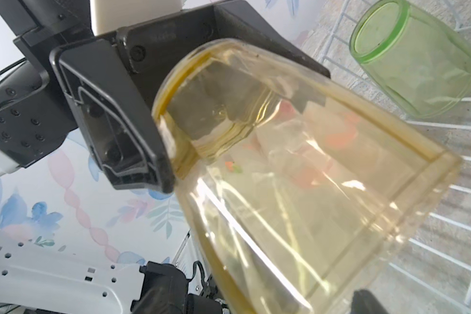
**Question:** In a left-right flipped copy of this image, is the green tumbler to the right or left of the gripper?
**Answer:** Left

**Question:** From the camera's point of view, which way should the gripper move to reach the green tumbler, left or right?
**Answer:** Right

